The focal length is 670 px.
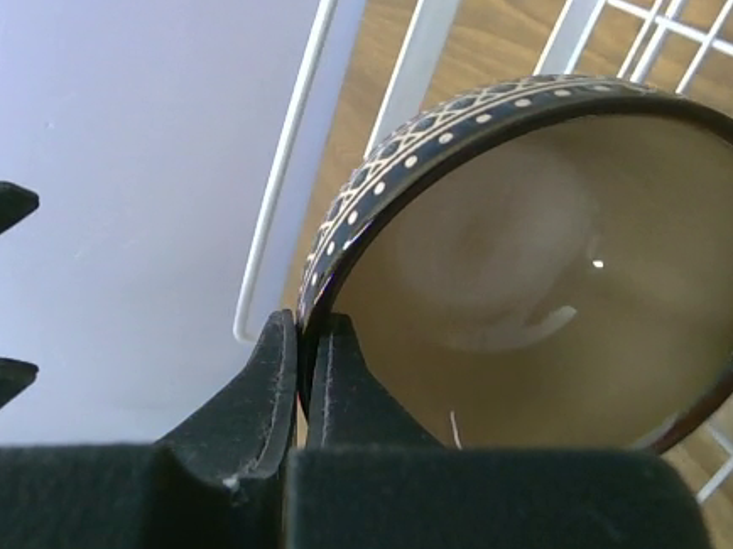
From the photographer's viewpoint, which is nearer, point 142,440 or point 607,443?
point 607,443

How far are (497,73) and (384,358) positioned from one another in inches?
9.98

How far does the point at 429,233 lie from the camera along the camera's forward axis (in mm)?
168

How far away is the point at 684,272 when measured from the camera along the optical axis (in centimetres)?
16.9

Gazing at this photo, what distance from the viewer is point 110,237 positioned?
2.235 feet

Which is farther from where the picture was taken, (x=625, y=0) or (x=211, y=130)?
(x=211, y=130)

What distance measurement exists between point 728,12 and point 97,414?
0.770m

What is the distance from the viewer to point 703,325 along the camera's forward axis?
0.172 m

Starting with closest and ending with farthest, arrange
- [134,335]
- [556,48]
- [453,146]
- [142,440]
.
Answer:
[453,146] → [556,48] → [134,335] → [142,440]

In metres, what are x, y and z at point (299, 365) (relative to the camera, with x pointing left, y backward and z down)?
(0.011, -0.111, 0.015)

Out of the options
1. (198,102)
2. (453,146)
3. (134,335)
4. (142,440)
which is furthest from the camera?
(142,440)

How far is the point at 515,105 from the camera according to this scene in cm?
12.0

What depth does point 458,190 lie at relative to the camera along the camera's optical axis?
16.1 centimetres

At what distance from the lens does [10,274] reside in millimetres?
671

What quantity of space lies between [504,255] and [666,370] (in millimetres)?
52

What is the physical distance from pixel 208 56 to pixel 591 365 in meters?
0.529

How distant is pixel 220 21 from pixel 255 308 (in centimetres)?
32.6

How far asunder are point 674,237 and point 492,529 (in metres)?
0.152

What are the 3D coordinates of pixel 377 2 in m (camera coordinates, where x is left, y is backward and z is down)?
(-0.009, -0.557, -0.233)

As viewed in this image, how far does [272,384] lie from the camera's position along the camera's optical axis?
0.101 metres

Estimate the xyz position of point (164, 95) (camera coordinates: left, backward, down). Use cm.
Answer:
(19.4, -62.0, -17.2)

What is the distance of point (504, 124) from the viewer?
0.117 m

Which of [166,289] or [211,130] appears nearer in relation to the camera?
[211,130]
